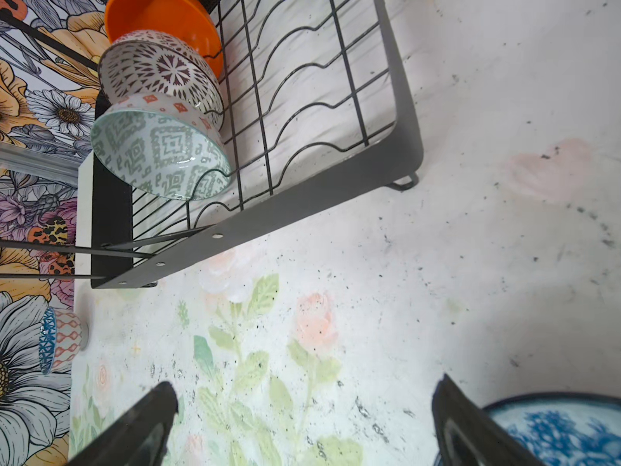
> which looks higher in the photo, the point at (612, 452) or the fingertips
The fingertips are higher in the photo.
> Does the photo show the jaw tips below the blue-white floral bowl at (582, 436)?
No.
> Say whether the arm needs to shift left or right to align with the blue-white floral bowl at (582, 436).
The blue-white floral bowl at (582, 436)? right.
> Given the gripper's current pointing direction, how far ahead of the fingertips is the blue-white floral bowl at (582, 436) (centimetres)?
0.6 cm along the approach axis.
